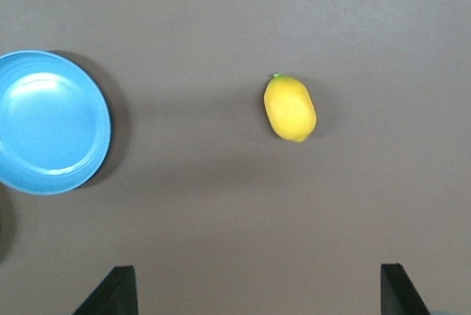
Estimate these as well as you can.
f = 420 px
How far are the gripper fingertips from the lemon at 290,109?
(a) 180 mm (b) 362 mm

b

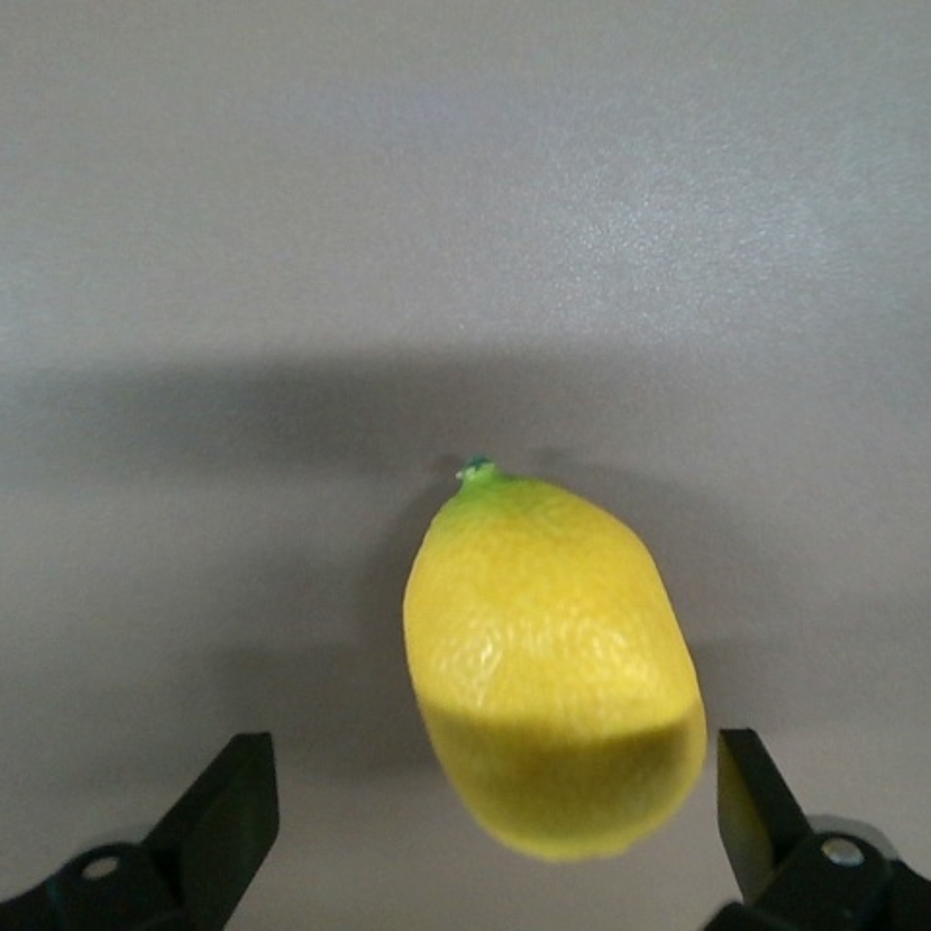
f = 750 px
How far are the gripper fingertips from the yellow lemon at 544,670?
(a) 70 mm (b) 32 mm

b

